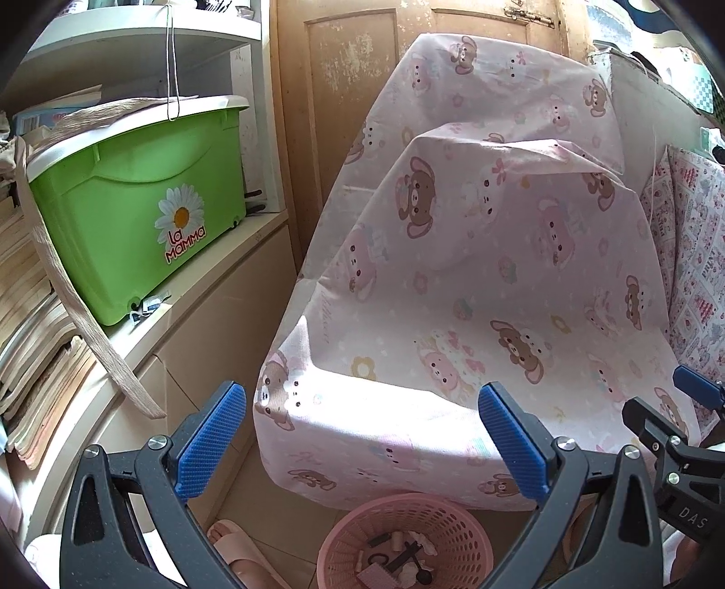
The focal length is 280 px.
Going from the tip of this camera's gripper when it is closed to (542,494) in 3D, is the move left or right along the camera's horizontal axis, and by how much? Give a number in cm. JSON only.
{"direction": "right", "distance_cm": 4.8}

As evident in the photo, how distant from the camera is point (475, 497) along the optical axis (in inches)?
10.12

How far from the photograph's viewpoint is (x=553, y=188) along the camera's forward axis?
251 millimetres

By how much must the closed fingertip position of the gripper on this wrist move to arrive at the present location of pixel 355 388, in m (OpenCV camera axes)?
(-0.004, 0.046, 0.124)

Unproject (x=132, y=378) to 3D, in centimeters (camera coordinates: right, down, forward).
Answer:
(-29.0, 9.6, 25.6)

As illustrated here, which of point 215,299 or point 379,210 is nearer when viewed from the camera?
point 379,210

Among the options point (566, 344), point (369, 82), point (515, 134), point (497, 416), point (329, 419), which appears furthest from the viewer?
point (369, 82)

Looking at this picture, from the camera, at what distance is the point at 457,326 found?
0.32 metres

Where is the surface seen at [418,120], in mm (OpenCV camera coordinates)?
(97, -308, 392)

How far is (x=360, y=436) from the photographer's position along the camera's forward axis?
8.46 inches

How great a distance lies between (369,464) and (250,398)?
0.41 m

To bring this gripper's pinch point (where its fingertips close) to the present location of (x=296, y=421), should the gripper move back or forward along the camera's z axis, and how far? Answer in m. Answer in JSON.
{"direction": "forward", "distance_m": 0.099}

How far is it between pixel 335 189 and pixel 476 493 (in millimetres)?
443

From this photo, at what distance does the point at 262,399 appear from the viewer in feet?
0.80

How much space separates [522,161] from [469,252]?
13.1cm

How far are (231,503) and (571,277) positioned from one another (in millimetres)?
785

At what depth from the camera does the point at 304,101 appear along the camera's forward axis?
57.5 centimetres

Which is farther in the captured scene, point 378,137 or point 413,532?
point 413,532

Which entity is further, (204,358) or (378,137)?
(204,358)

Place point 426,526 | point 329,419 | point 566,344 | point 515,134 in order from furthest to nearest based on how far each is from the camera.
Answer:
point 426,526 > point 515,134 > point 566,344 > point 329,419

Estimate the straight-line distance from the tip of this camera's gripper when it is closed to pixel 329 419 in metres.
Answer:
0.12

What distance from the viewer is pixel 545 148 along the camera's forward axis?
0.736 ft

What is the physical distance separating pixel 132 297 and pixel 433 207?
43.8 centimetres

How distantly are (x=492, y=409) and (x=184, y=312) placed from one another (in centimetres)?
41.4

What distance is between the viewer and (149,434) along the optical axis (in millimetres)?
286

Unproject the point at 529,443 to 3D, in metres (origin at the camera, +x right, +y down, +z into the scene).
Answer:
(0.050, 0.042, 0.064)

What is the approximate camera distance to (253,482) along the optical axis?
522mm
